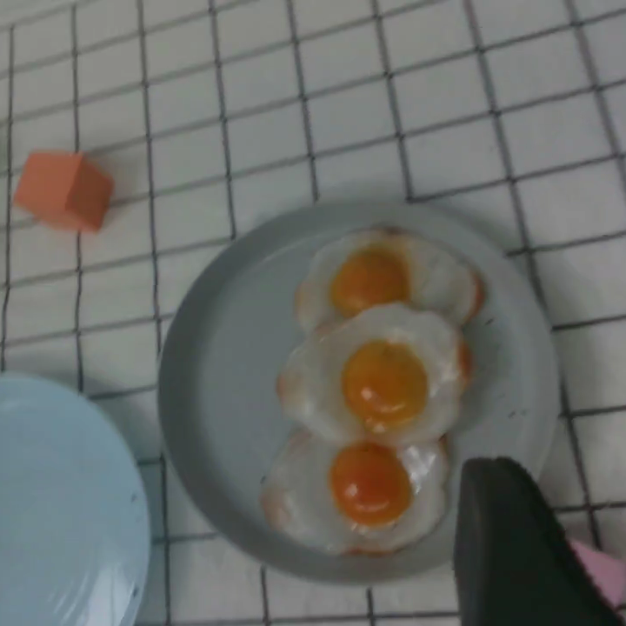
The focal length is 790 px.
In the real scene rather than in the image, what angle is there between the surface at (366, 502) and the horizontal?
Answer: 14°.
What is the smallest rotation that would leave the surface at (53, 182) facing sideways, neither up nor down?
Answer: 89°.
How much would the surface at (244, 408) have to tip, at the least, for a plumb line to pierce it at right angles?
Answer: 1°.
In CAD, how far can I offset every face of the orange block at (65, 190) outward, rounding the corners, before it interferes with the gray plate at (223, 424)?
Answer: 0.083 metres.
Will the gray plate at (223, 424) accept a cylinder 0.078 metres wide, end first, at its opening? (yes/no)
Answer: Yes.
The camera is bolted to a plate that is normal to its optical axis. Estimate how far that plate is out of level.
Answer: 26°.
